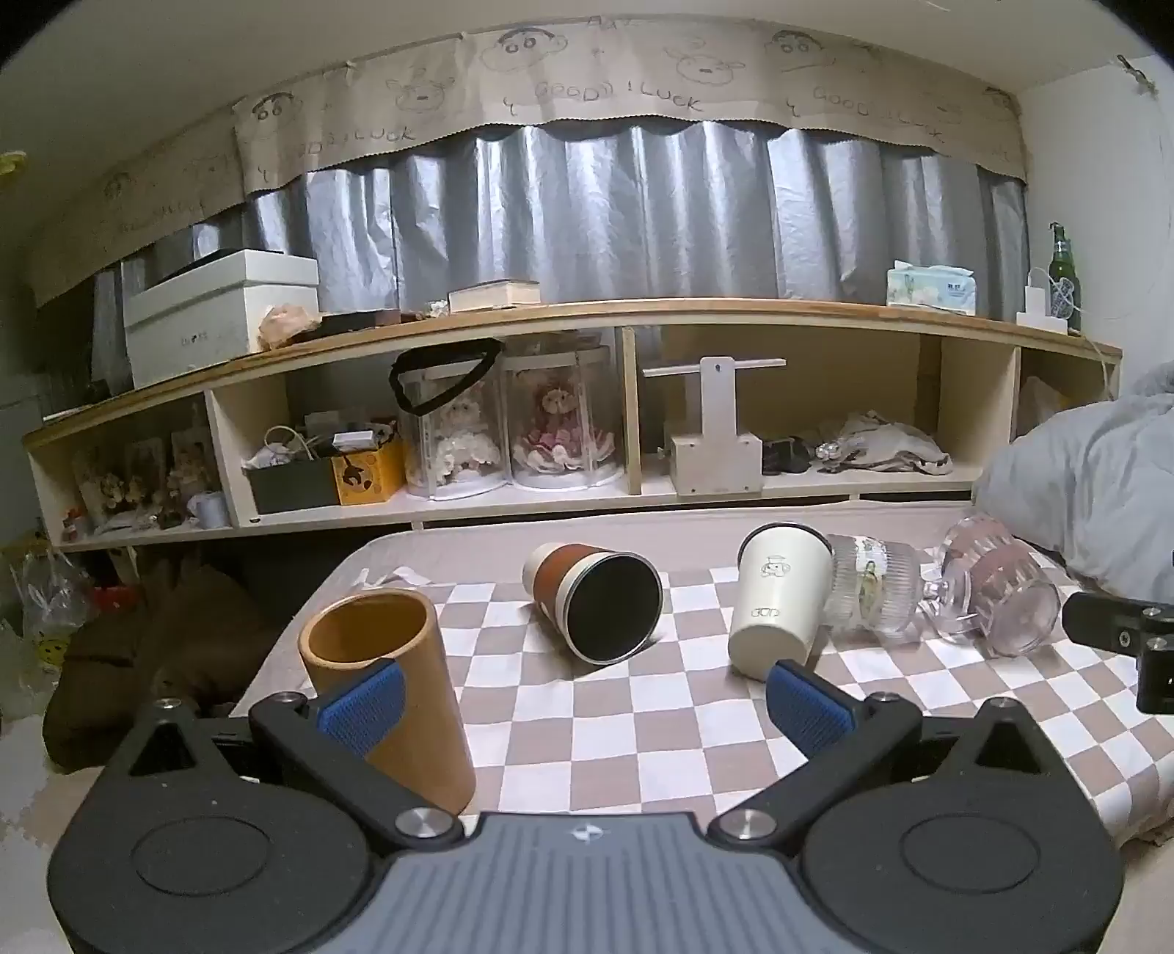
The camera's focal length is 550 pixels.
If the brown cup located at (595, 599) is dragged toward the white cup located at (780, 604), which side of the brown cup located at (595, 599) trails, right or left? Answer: Left
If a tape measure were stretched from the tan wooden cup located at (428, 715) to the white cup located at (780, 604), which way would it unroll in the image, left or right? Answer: Right
